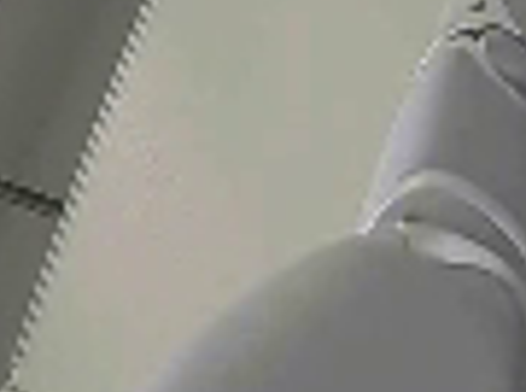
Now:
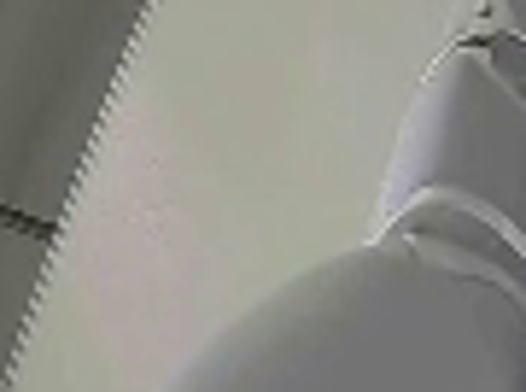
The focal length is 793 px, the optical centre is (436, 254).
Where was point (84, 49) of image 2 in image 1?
[91, 27]
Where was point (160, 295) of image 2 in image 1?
[168, 270]
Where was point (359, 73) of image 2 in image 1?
[365, 49]
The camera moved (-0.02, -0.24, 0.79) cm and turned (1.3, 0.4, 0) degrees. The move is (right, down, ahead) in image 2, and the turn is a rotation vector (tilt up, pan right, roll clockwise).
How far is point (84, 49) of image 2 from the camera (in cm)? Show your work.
Match in image 1: (91, 27)
Lens distortion: too large to triangulate
Depth ~ 150.7 cm
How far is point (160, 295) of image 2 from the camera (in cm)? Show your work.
Match in image 1: (168, 270)
Lens distortion: too large to triangulate
Depth ~ 101.8 cm
